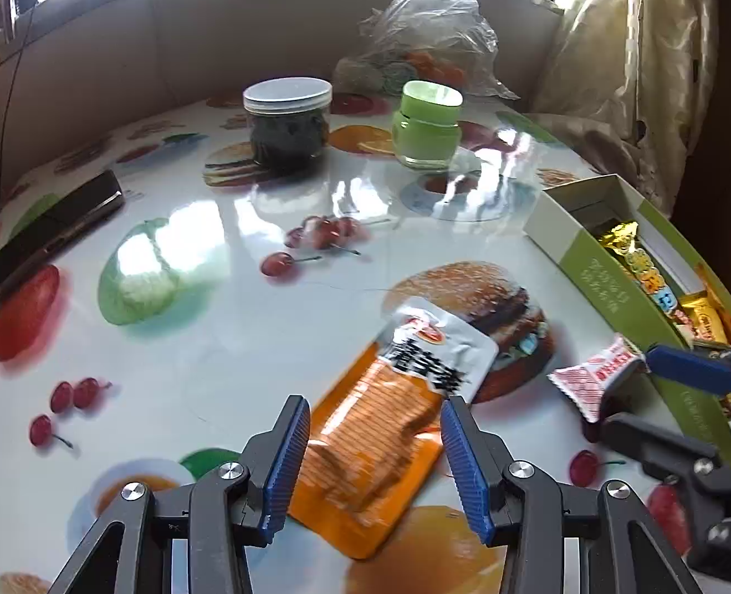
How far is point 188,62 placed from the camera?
1.115 ft

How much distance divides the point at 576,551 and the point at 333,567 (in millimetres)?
110

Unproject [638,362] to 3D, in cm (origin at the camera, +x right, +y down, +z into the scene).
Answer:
(15.2, 3.4, 14.3)

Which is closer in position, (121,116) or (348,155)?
(348,155)

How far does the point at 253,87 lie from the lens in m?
0.230

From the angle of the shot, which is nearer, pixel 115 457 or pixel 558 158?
pixel 115 457

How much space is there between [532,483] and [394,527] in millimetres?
70

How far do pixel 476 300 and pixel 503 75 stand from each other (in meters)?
0.617

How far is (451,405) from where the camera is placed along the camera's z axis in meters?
0.108

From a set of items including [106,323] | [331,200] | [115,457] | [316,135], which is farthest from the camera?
[316,135]

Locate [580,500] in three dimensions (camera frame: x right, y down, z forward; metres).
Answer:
(0.054, 0.050, 0.061)

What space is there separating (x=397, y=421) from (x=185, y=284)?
0.136 m

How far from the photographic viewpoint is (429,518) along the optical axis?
11.3 cm

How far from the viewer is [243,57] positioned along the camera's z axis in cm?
37.1

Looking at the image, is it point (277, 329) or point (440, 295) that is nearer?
point (277, 329)

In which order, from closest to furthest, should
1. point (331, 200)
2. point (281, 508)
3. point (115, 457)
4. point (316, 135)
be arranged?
point (281, 508)
point (115, 457)
point (331, 200)
point (316, 135)

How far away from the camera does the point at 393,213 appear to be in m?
0.223

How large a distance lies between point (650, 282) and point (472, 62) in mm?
334

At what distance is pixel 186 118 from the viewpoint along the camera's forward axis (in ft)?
1.068

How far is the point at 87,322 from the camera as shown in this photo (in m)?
0.153

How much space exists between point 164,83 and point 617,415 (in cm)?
56.3

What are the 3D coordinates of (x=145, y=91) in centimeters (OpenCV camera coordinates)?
(-30.3, -29.0, 33.4)

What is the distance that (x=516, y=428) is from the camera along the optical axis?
13.8 cm
